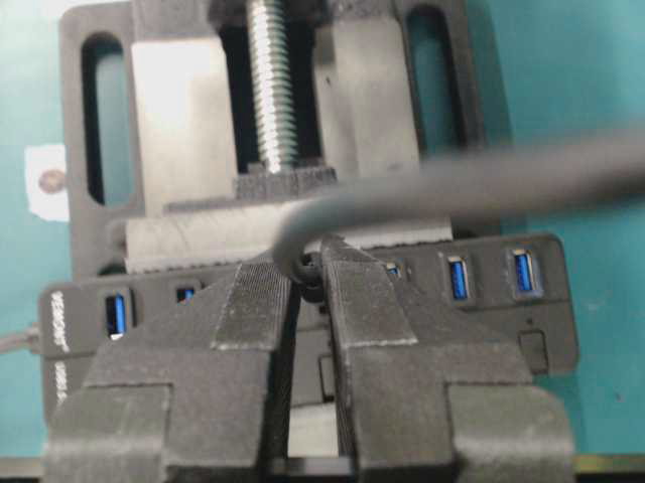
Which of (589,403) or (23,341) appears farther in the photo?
(589,403)

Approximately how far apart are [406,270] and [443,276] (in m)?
0.012

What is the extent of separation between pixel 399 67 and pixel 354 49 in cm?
1.8

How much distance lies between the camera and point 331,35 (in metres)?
0.237

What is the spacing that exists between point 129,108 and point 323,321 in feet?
0.359

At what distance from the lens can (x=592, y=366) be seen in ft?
0.852

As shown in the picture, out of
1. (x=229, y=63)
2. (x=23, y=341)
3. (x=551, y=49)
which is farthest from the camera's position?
(x=551, y=49)

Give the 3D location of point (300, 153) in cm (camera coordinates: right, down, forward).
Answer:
(-0.7, -3.5, 24.7)

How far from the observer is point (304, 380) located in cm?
19.6

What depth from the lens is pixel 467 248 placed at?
0.206 meters

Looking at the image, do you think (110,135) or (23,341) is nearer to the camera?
(23,341)

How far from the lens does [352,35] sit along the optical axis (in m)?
0.237

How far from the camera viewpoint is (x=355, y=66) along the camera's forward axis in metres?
0.236

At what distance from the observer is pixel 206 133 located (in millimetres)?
228

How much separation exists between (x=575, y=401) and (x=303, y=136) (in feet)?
0.488

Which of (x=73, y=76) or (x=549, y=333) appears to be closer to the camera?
(x=549, y=333)

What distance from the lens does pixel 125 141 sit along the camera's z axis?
10.15 inches

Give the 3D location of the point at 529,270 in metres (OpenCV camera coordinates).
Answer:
(0.066, 0.007, 0.206)

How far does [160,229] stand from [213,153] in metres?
0.040

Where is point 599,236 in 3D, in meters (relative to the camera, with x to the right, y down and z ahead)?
(0.114, -0.004, 0.266)

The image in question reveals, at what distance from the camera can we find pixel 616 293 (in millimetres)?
264

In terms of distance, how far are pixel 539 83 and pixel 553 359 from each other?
4.93 inches

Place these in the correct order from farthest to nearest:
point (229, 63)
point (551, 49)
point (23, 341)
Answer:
point (551, 49) → point (229, 63) → point (23, 341)
